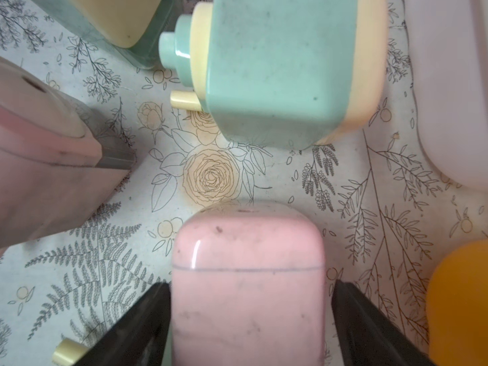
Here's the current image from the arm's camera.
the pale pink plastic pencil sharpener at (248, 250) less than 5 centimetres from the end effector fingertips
Yes
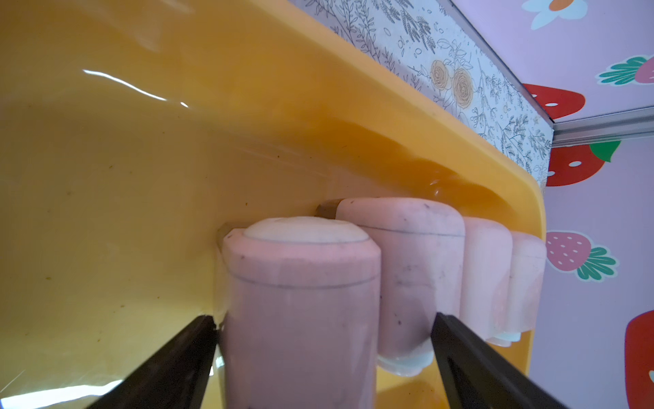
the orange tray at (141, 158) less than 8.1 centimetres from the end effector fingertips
No
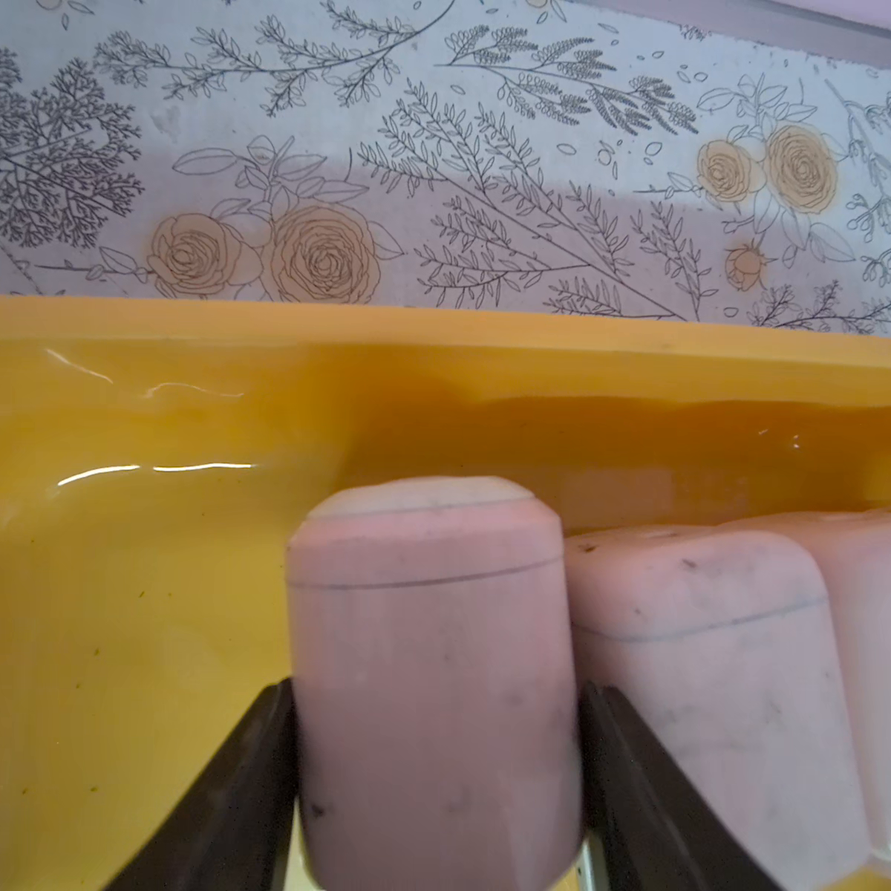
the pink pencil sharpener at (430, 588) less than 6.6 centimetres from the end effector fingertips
Yes
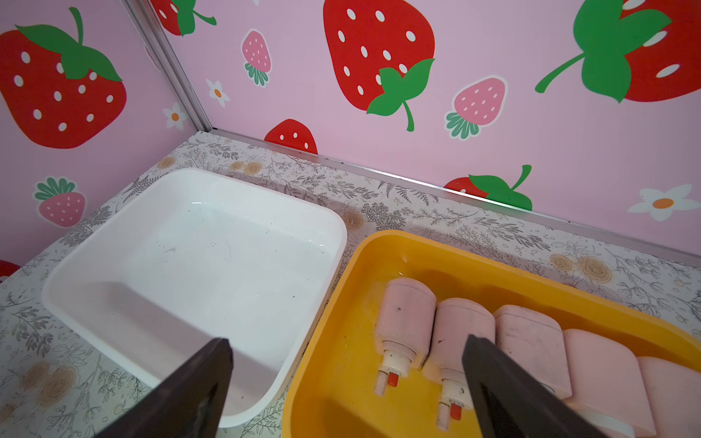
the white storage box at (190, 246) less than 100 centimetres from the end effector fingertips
Yes
